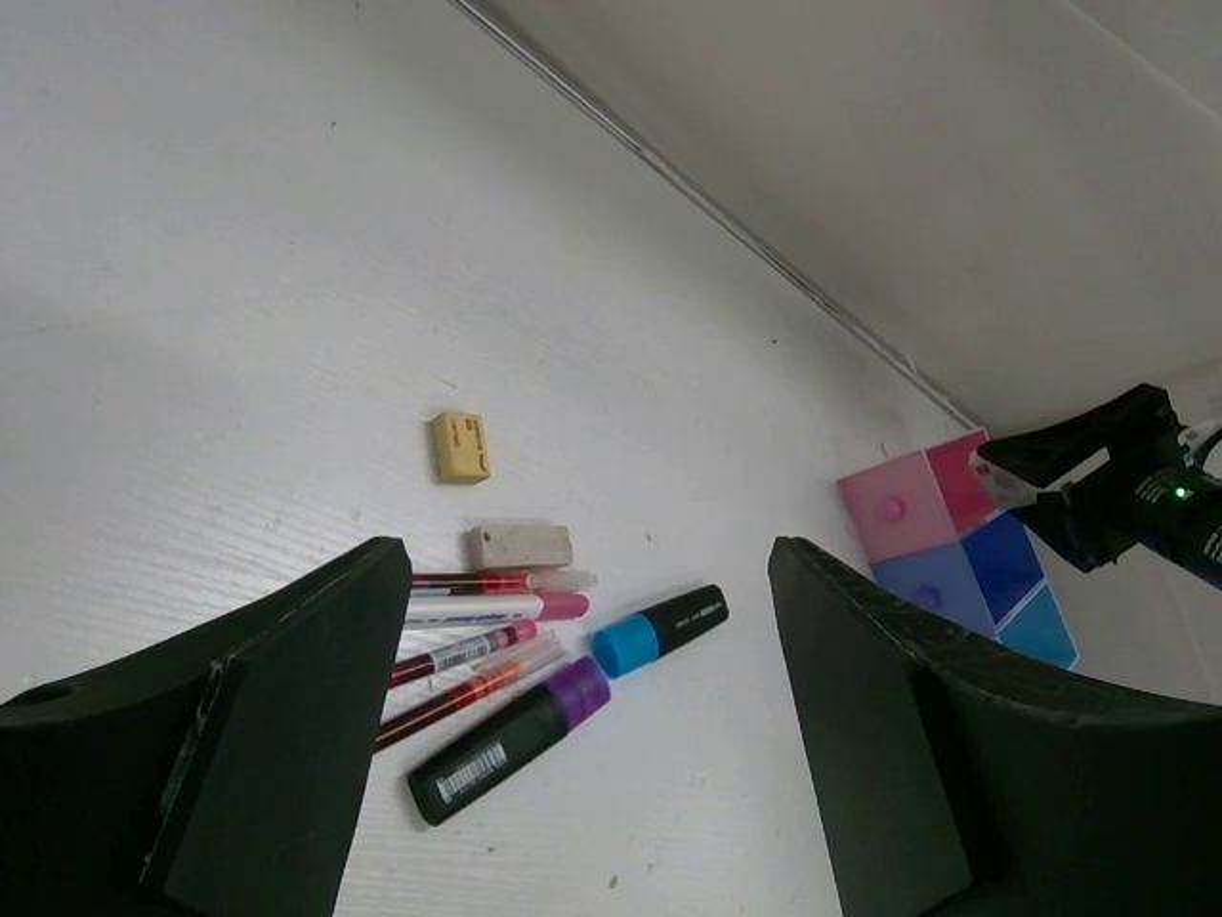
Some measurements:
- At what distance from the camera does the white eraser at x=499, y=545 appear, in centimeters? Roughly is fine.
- 35 centimeters
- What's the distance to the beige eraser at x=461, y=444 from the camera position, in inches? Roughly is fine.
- 14 inches
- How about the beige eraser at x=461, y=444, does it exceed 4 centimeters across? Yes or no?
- no
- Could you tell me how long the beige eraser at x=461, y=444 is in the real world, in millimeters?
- 34 millimeters
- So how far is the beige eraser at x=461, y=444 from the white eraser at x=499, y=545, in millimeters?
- 51 millimeters
